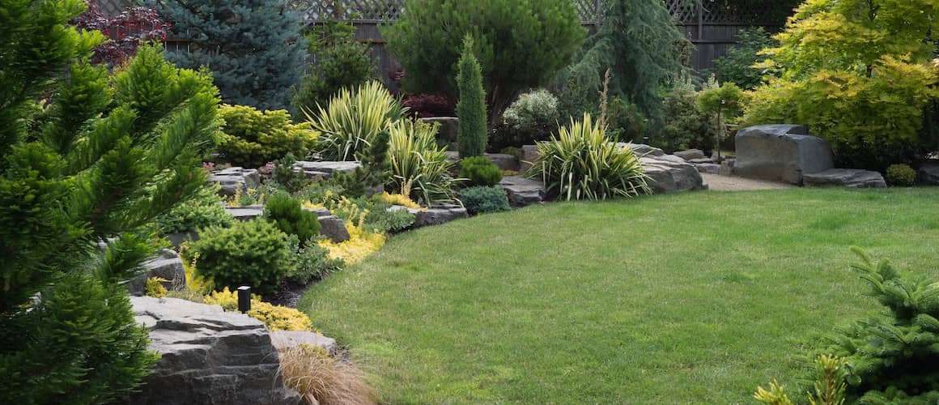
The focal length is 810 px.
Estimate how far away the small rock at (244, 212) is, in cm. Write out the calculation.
Endpoints: (225, 211), (263, 209)
True size ≈ 32.4 cm
Apparent size = √((263 - 225)² + (211 - 209)²) = 38 px
Distance = focal length × true size / apparent size = 810 × 32.4 / 38 = 690.6 cm
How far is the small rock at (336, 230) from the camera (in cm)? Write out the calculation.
Endpoints: (319, 232), (349, 232)
True size ≈ 27.7 cm
Apparent size = 349 - 319 = 30 px
Distance = focal length × true size / apparent size = 810 × 27.7 / 30 = 747.9 cm
